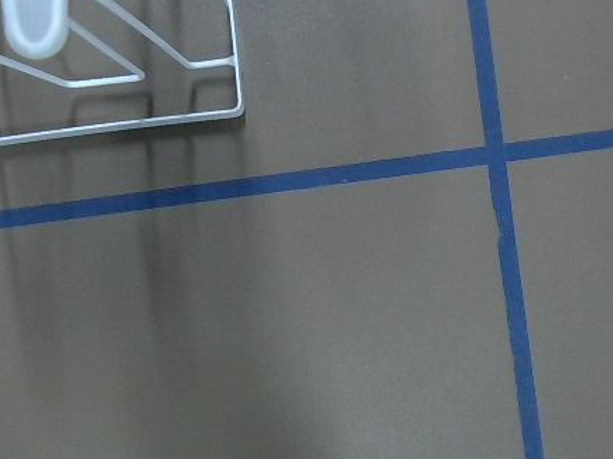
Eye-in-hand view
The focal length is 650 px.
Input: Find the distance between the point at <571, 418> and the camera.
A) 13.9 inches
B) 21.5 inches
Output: A) 13.9 inches
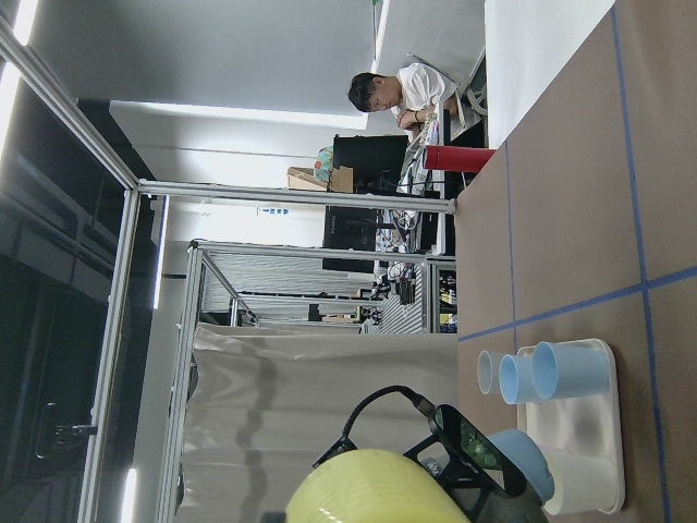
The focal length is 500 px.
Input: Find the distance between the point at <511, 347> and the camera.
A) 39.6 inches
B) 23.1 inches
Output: A) 39.6 inches
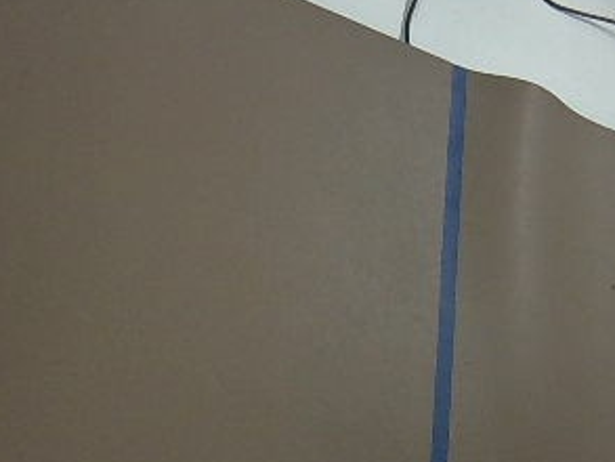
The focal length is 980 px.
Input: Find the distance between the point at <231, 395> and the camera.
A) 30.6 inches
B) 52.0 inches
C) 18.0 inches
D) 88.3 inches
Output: C) 18.0 inches
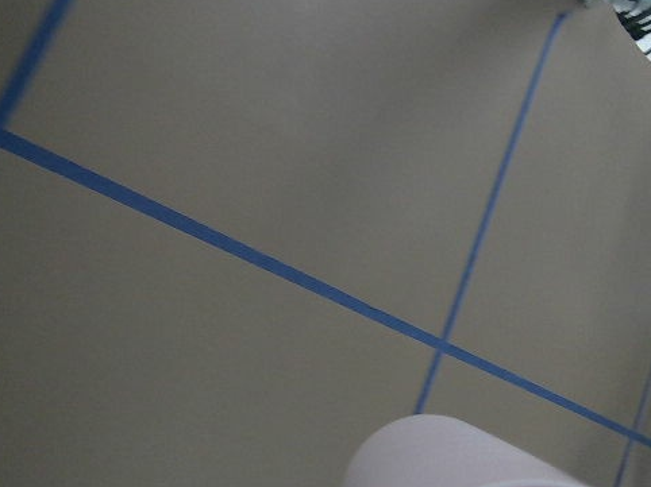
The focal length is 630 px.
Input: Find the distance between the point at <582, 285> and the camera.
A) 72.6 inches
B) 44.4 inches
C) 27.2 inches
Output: C) 27.2 inches
